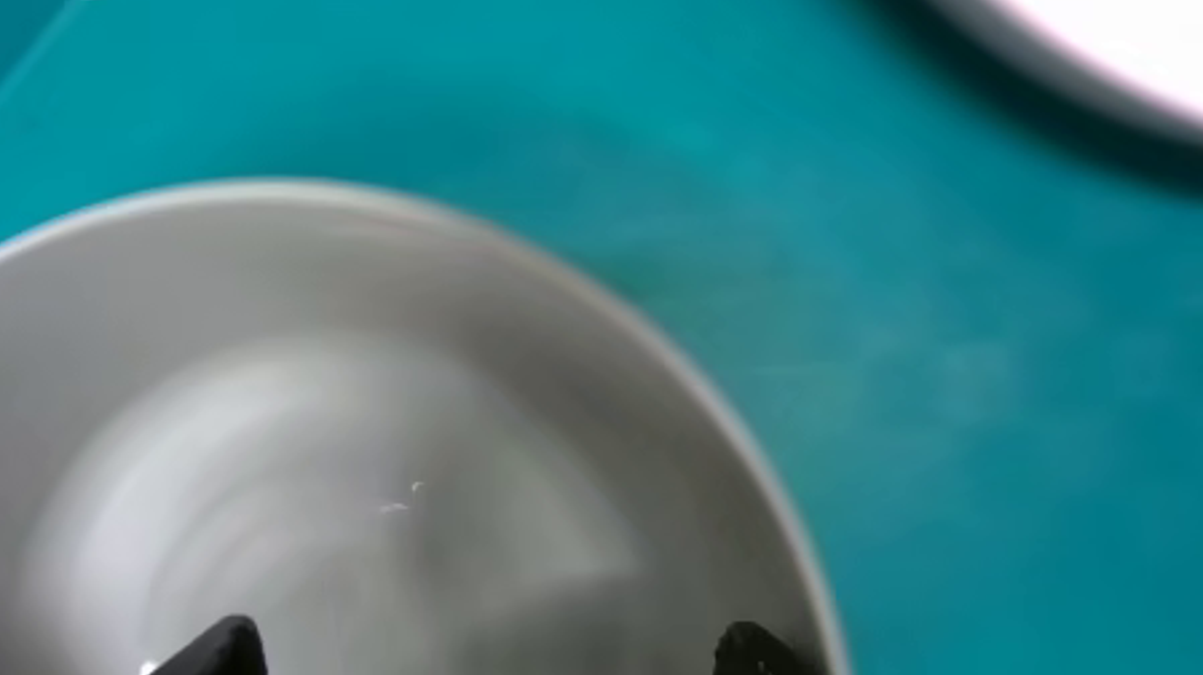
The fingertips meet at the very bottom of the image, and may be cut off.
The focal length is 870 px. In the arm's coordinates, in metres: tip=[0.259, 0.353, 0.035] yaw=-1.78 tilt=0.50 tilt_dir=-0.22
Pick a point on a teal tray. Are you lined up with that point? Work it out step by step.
Teal tray: at (1003, 298)
Going straight down, the gripper lands at: (484, 601)
Error right in the image ≈ 0.081 m
Error up in the image ≈ 0.046 m
Image right, in the arm's axes = (cos(yaw), sin(yaw)) = (cos(-1.78), sin(-1.78)) = (-0.208, -0.978)
Image up, in the arm's axes = (-sin(yaw), cos(yaw)) = (0.978, -0.208)
Move = error right × image right + error up × image up = 0.081 × (-0.208, -0.978) + 0.046 × (0.978, -0.208) = (0.028, -0.089) m
Goal = tip + move = (0.259, 0.353) + (0.028, -0.089) = (0.287, 0.264) m
Length of the move = √(0.028² + (-0.089)²) = 0.093 m
Lined up (within 0.02 m)? 0.093 ≥ 0.02, so no
